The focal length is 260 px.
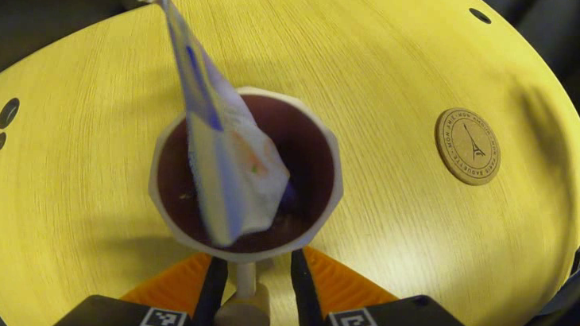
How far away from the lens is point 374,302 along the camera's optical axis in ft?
0.28

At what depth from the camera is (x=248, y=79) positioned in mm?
228

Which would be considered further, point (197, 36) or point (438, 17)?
point (438, 17)

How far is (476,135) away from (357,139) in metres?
0.15

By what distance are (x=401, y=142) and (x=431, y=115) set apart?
57mm

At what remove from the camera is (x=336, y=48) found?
9.82 inches

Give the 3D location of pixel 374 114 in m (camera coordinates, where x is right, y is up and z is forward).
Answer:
(0.080, 0.050, 0.225)

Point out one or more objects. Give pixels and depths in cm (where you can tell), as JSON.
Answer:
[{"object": "wooden desktop", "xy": [87, 163], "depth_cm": 18.5}, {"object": "white toothpaste tube", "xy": [239, 172]}, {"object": "white cup", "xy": [330, 167], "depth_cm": 10.5}, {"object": "round brown coaster", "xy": [466, 146], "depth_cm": 22.1}]

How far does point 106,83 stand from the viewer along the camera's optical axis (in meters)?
0.21

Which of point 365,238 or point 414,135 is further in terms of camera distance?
point 414,135

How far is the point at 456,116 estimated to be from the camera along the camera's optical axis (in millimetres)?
232

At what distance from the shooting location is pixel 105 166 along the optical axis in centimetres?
18.6

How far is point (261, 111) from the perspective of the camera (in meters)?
0.12

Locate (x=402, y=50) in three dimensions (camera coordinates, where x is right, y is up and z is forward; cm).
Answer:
(14.1, 14.9, 25.9)

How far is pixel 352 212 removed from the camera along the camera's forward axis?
0.20m

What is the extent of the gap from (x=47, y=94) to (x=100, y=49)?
4.00 inches

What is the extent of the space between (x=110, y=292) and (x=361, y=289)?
0.20m

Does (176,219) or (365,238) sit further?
(365,238)
